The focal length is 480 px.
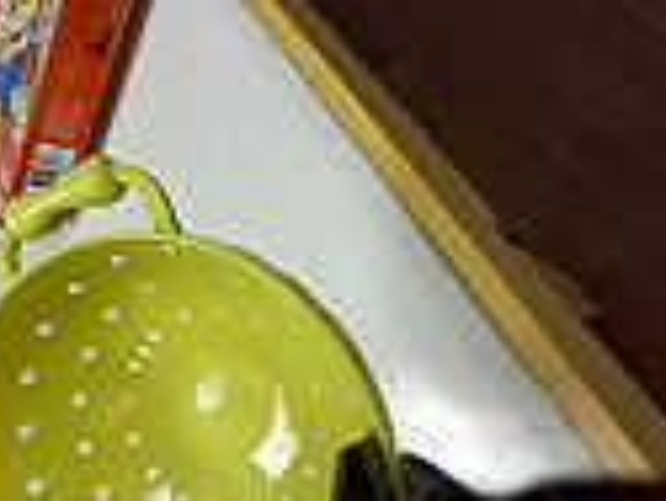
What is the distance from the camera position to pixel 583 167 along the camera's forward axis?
0.906 metres

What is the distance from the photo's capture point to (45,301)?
132 millimetres

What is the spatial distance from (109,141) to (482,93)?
832 mm

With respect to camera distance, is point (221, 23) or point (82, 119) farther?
point (82, 119)

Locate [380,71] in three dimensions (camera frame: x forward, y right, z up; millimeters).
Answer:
(1149, 112, 424)

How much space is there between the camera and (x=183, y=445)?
152 mm

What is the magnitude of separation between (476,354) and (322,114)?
0.151 m

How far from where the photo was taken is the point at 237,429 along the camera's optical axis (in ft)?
0.489

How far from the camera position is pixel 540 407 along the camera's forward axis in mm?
207

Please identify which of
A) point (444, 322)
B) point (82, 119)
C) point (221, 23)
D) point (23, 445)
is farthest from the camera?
point (82, 119)

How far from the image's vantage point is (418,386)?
0.236 meters

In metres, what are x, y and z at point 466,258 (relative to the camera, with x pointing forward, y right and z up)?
(0.209, 0.056, -0.003)

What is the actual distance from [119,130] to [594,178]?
824mm

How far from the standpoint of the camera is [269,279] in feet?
0.390

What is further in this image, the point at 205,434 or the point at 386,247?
the point at 386,247

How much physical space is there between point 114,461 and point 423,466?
0.339 ft

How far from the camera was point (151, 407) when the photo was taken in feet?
0.502

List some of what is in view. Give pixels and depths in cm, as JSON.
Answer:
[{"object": "colander", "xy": [162, 386], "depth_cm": 15.4}]
